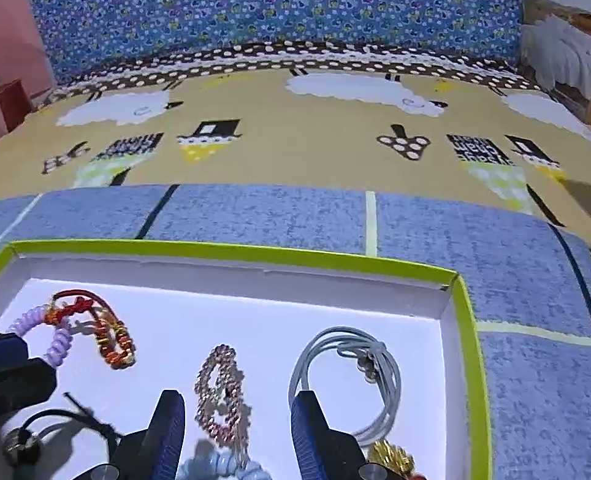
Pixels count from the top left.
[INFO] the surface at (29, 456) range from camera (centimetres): 11.5
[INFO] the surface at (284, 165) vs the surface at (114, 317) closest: surface at (114, 317)
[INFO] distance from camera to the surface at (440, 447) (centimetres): 13.2
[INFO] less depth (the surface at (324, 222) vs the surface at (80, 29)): surface at (324, 222)
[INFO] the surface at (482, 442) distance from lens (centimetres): 10.6
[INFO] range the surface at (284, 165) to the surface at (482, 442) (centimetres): 40.9
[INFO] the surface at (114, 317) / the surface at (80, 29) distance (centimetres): 134.7
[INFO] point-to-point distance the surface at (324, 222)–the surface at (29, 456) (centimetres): 21.6
